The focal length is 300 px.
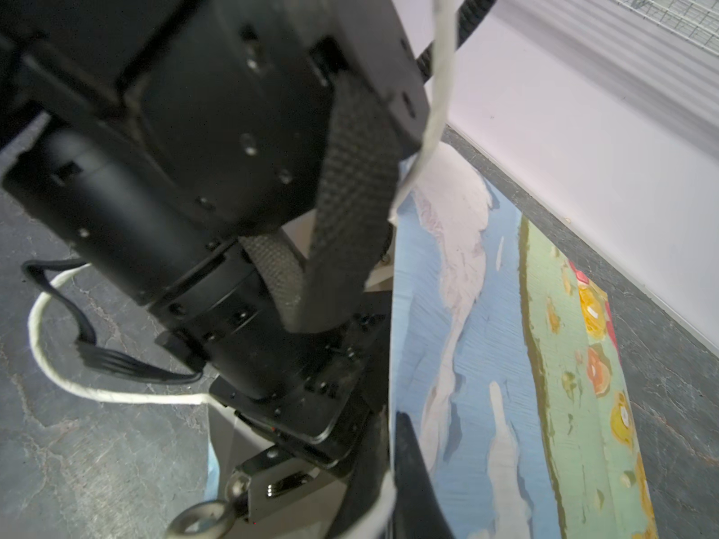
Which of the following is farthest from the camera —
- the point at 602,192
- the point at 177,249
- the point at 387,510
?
the point at 602,192

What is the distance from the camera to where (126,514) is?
25.2 cm

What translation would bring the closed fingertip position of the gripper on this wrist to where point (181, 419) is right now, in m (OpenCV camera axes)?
(-0.162, 0.075, 0.189)

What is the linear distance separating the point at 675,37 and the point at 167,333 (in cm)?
55.2

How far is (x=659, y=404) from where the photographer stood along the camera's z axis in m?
0.332

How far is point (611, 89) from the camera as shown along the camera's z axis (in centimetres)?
37.5

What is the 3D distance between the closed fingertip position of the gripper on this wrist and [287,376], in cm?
4.1

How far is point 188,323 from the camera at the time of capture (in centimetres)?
10.1

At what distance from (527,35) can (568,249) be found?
0.311 meters

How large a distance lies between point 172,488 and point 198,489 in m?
0.019

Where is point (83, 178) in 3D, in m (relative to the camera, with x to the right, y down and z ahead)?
(-0.069, -0.021, 0.082)

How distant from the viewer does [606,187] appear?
16.69 inches

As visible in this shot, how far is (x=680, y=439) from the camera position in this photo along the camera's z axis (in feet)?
1.031

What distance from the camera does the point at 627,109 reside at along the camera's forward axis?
0.370 m

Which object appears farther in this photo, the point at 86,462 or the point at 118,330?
the point at 118,330

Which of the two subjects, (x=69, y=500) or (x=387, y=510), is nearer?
(x=387, y=510)

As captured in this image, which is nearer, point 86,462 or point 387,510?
point 387,510

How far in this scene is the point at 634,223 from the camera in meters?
0.413

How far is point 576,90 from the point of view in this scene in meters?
0.406

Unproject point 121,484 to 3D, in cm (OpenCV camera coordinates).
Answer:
(-18.4, 15.7, 26.0)

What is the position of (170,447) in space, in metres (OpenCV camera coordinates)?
(-0.156, 0.139, 0.274)

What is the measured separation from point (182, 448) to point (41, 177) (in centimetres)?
26.2

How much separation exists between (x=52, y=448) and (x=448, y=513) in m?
0.324

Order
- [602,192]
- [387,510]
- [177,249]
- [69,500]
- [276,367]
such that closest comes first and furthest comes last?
[387,510], [177,249], [276,367], [69,500], [602,192]

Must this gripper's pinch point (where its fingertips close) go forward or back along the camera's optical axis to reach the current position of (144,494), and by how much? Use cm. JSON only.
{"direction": "forward", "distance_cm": 16.2}

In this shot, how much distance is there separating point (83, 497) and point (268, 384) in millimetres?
254

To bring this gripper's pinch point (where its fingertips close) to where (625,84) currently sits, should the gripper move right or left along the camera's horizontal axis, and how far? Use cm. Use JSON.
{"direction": "right", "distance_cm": 34.4}
